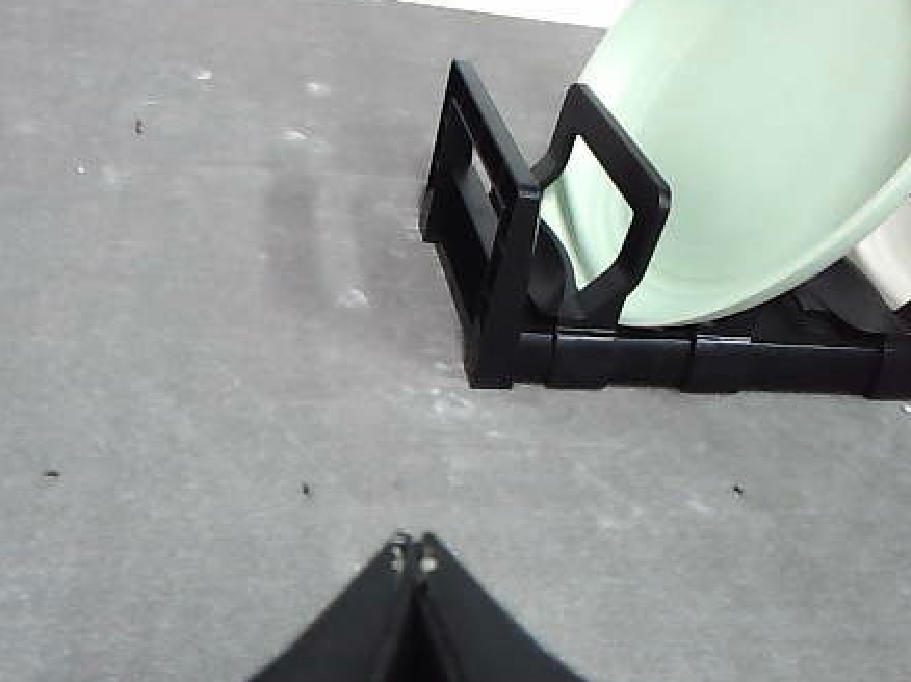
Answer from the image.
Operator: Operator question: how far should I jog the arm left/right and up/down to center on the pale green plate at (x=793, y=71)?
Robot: 145 millimetres right, 54 millimetres up
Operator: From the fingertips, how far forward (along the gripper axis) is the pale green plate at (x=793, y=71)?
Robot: 265 millimetres
